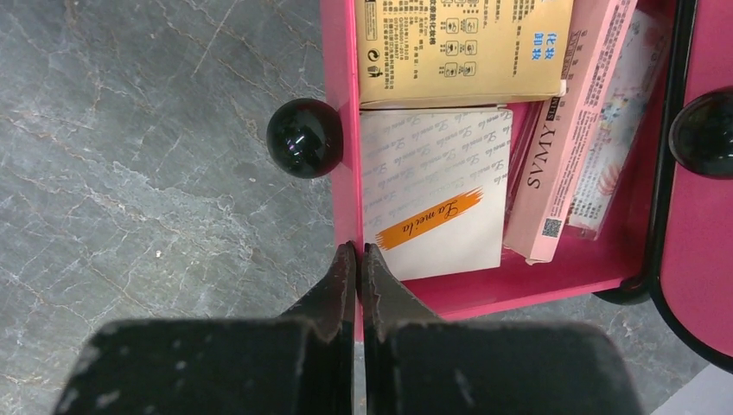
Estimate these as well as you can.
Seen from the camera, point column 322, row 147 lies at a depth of 14 centimeters.
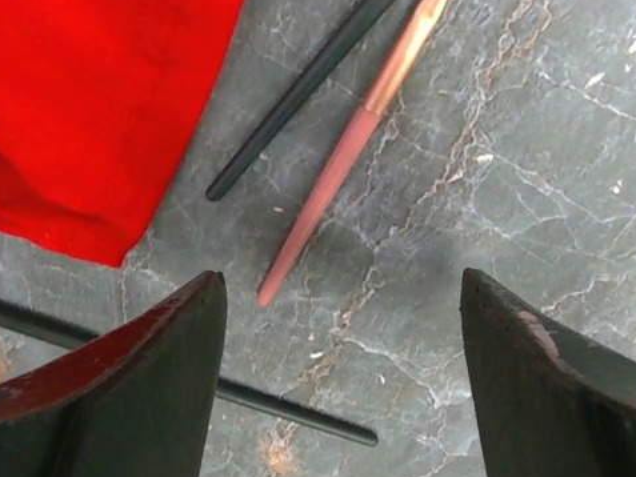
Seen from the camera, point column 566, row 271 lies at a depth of 15 centimeters.
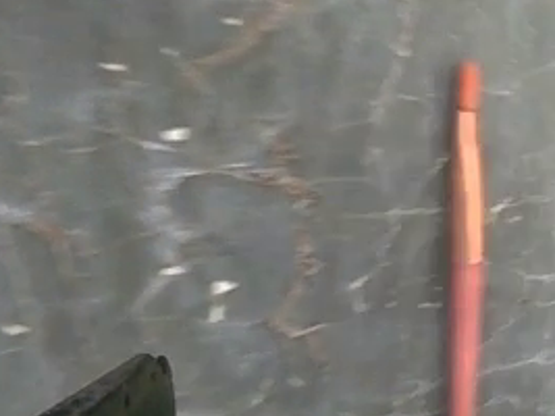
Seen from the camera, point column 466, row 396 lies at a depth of 18 centimeters.
